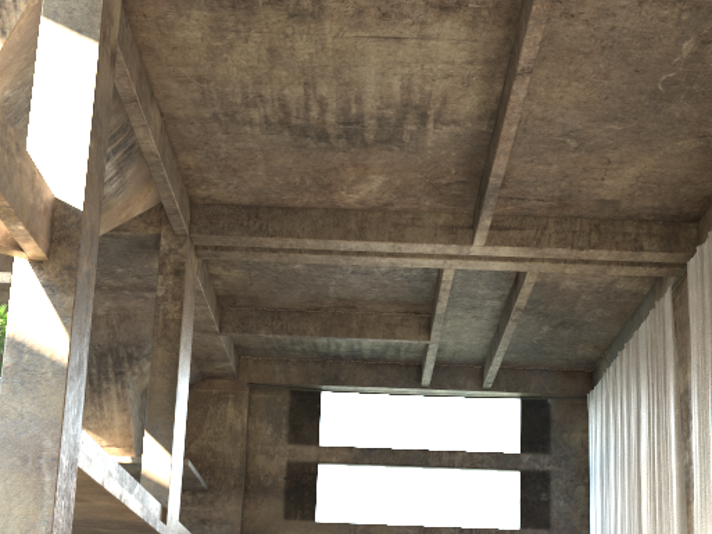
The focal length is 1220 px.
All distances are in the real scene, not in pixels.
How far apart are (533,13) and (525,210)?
6.64 metres

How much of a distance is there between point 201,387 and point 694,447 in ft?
43.2

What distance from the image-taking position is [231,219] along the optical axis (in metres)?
19.7

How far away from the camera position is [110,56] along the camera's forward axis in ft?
42.6

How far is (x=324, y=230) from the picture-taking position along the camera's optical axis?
19.7m

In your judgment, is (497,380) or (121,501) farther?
(497,380)

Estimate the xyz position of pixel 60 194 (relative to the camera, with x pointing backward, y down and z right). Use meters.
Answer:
(-11.97, -0.68, -2.85)

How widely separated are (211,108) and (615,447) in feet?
39.0

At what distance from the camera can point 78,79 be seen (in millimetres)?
12381

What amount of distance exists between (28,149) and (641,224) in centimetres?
1087

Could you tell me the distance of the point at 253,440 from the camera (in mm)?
28112

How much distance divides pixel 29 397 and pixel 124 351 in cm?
1297

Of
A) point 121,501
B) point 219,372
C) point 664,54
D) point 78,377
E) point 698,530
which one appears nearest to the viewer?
point 78,377

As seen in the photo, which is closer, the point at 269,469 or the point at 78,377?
the point at 78,377

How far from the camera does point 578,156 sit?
1762cm

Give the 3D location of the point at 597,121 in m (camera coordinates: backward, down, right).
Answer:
(-16.59, -1.93, 3.23)

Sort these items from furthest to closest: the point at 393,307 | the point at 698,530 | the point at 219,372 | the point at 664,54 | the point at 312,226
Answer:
the point at 219,372
the point at 393,307
the point at 312,226
the point at 698,530
the point at 664,54

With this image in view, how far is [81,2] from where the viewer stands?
41.6 ft

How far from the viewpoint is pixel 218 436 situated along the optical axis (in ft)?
91.3

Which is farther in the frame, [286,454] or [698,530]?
[286,454]

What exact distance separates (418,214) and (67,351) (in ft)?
30.4

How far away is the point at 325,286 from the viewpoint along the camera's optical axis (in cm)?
2343

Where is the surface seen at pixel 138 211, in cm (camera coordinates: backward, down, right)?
(-1922, -84, -338)
